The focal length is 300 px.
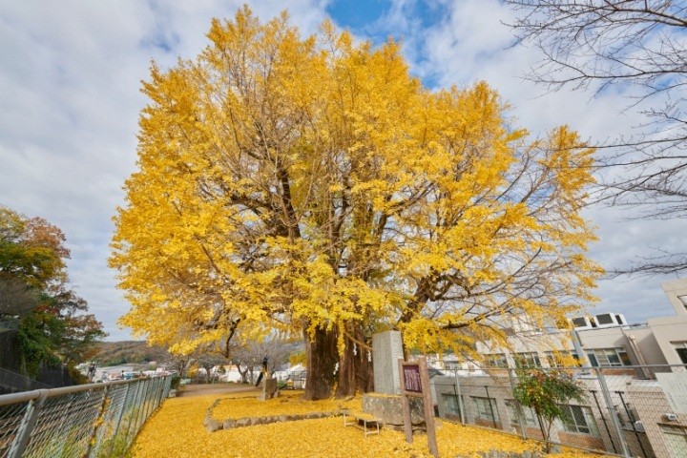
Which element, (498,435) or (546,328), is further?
(546,328)

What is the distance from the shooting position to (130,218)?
6.12 m

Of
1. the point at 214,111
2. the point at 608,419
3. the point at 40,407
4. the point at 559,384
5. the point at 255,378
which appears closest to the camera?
the point at 40,407

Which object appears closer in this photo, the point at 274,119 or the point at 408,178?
the point at 408,178

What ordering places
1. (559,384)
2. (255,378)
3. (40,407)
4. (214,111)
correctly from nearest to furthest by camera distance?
1. (40,407)
2. (559,384)
3. (214,111)
4. (255,378)

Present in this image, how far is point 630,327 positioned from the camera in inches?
885

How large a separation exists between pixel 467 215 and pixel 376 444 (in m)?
4.78

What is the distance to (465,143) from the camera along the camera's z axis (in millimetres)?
8078

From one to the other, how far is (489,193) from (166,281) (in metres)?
8.60

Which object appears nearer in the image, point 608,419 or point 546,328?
point 546,328

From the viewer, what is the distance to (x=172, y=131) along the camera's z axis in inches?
331

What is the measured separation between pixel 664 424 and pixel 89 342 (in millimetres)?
39178

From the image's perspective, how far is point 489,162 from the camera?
7.26 m

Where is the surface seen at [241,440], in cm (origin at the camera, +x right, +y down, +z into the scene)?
(-202, 419, 588)

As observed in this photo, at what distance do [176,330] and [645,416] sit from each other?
56.5 ft

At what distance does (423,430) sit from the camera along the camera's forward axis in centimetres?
600

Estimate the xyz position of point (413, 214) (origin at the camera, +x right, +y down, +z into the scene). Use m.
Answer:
(2.07, -0.44, 8.75)

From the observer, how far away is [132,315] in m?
7.14

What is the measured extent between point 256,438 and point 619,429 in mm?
6285

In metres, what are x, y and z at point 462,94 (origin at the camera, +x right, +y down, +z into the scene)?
(3.55, -4.01, 8.88)

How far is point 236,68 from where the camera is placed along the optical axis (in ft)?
25.8

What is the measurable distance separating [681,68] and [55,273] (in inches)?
1495

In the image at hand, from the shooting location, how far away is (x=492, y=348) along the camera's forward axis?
28.2ft
